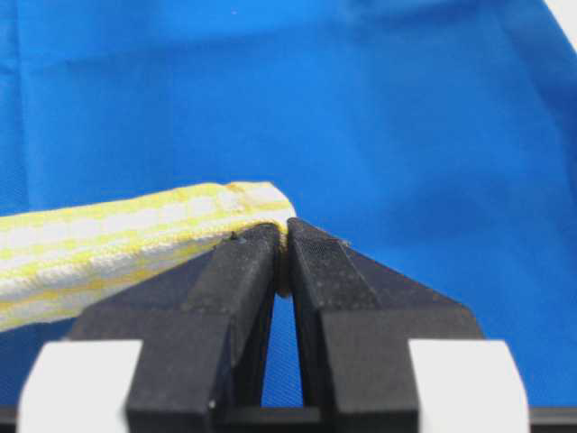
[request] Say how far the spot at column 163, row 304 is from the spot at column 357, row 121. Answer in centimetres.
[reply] 21.7 centimeters.
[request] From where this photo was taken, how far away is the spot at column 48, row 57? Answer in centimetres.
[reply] 30.2 centimeters.
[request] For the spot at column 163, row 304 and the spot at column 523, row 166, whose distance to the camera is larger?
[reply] The spot at column 523, row 166.
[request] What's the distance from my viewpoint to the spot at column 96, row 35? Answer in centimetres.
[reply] 30.4 centimeters.
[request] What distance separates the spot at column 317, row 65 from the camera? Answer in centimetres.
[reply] 29.9 centimeters.
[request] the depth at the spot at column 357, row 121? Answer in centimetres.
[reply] 29.3 centimeters.
